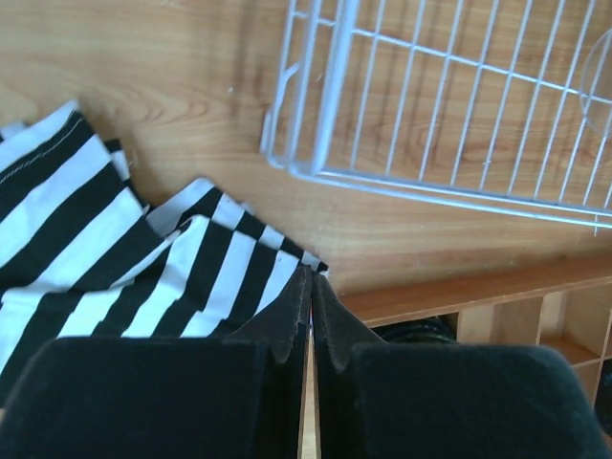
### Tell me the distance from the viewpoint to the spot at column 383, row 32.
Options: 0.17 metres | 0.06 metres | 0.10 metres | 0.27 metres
0.27 metres

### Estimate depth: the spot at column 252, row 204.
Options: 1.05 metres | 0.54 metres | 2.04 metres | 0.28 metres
0.28 metres

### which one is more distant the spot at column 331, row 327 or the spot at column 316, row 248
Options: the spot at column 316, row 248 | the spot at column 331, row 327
the spot at column 316, row 248

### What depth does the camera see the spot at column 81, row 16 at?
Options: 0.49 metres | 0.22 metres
0.22 metres

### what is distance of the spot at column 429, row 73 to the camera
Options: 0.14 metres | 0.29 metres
0.29 metres

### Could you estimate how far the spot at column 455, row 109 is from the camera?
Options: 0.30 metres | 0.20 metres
0.30 metres

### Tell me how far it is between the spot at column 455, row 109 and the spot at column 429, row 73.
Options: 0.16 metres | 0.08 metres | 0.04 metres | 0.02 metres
0.04 metres

